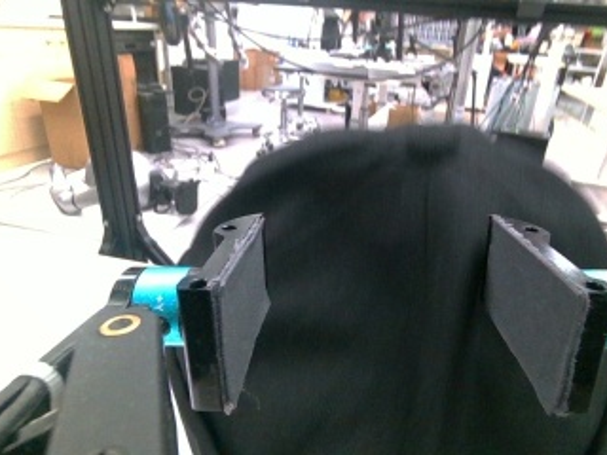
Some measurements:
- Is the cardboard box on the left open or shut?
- Open
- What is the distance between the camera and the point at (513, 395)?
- I'd say 0.142 metres.
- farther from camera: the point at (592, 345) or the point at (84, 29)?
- The point at (84, 29) is deeper.
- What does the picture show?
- A gripper's two black jaws are in front of a large piece of dark fabric, with a cluttered workshop or lab in the background.
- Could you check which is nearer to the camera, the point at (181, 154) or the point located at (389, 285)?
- The point located at (389, 285).
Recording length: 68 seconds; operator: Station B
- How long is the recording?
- 68 seconds
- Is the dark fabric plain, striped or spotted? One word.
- Plain
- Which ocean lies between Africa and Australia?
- The Indian Ocean lies between Africa and Australia.
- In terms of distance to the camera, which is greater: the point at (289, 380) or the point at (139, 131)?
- The farther one is the point at (139, 131).
